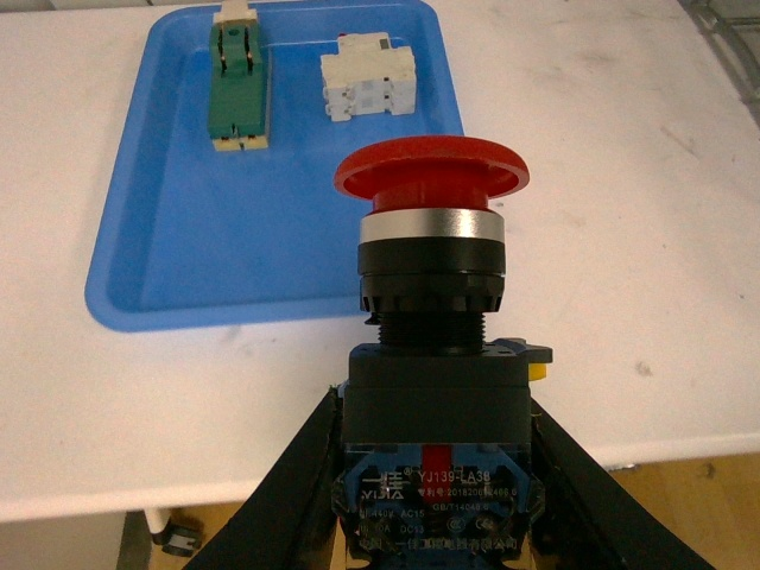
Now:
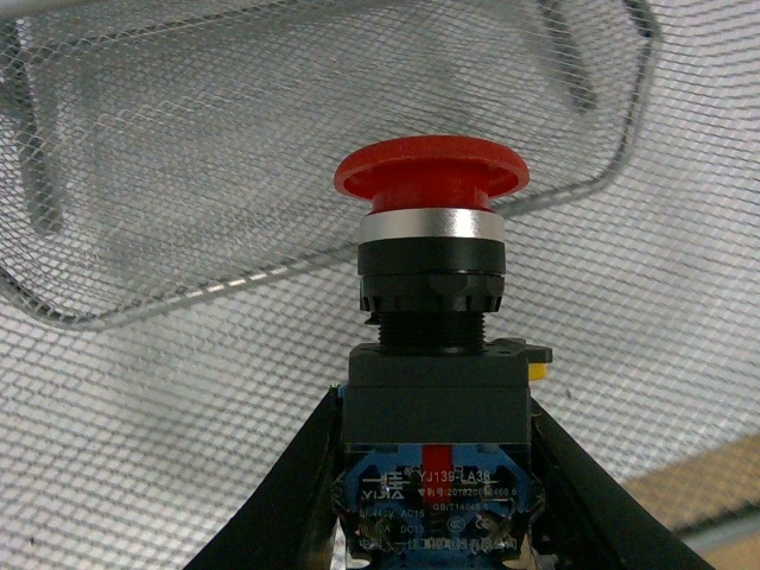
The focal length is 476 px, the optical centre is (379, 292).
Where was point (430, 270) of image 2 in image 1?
moved
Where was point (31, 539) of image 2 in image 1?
hidden
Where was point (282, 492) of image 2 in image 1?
on the gripper
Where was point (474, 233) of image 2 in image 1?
moved
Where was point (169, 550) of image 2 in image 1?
hidden
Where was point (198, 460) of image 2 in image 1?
hidden
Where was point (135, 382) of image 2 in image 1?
hidden
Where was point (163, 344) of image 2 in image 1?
hidden
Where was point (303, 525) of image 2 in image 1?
on the gripper
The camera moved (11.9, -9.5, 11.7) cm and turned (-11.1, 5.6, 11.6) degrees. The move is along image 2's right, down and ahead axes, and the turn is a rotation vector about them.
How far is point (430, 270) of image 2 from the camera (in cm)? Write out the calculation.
In image 1: it moved, so can't triangulate
Depth ≈ 8.0 cm
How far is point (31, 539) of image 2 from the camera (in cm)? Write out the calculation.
In image 1: hidden, so can't triangulate
Depth ≈ 18.0 cm
